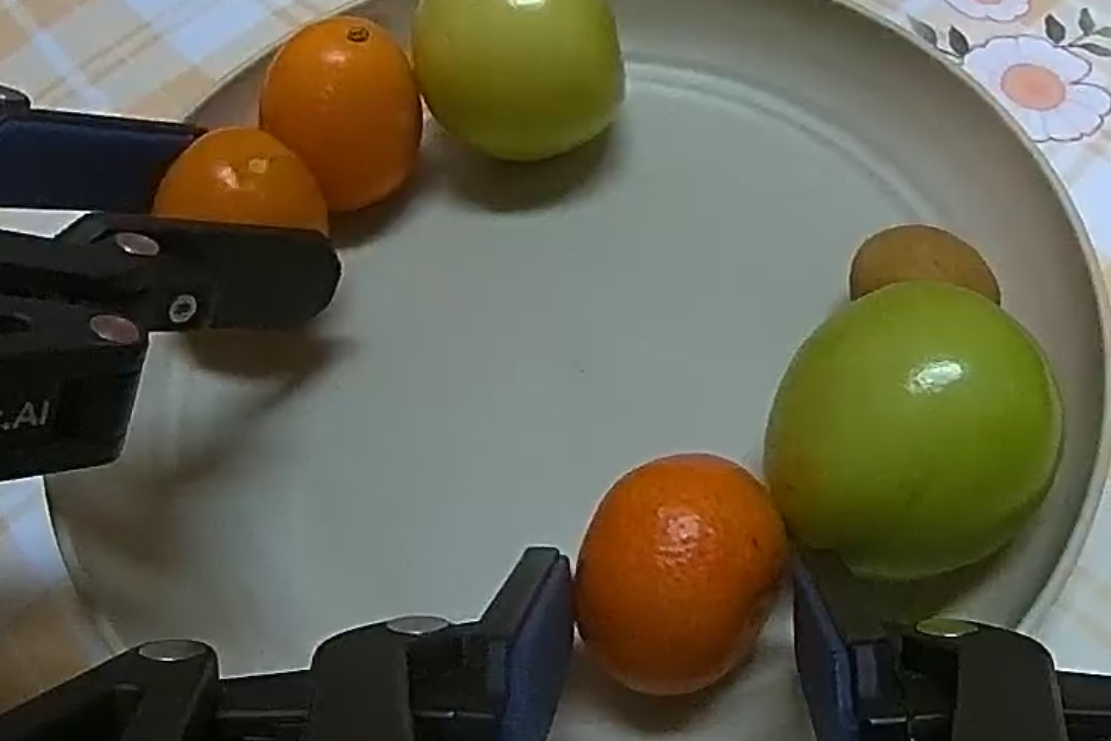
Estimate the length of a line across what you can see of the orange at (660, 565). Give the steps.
Physical size ≈ 2.7 cm
Edge pixels: (587, 533), (766, 612)
Apparent size = √((766 - 587)² + (612 - 533)²) = 196 px
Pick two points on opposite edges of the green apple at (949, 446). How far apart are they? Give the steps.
Physical size ≈ 4.5 cm
Edge pixels: (786, 369), (1045, 492)
Apparent size = √((1045 - 786)² + (492 - 369)²) = 287 px
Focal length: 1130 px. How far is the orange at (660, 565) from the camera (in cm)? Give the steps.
Depth = focal length · physical size / apparent size = 1130 · 2.7 / 196 = 15.6 cm
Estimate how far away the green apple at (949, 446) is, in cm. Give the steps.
Depth = focal length · physical size / apparent size = 1130 · 4.5 / 287 = 17.7 cm
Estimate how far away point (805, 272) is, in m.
0.227
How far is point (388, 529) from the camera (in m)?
0.197
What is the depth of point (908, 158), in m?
0.235
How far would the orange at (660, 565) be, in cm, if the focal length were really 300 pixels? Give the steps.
Depth = focal length · physical size / apparent size = 300 · 2.7 / 196 = 4.1 cm
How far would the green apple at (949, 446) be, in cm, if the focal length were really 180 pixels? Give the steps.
Depth = focal length · physical size / apparent size = 180 · 4.5 / 287 = 2.8 cm
